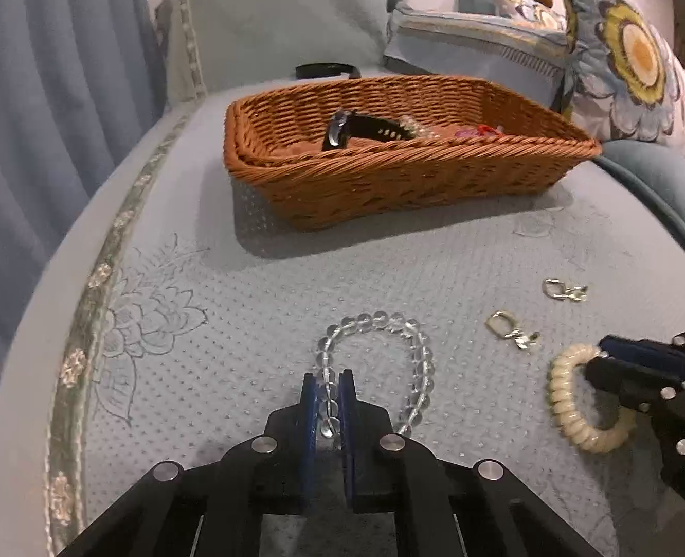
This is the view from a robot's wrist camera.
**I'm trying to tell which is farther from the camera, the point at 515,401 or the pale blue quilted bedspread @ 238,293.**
pale blue quilted bedspread @ 238,293

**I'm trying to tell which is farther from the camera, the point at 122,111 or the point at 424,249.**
point at 122,111

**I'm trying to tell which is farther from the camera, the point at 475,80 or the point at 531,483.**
point at 475,80

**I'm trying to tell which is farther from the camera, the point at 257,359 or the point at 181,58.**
point at 181,58

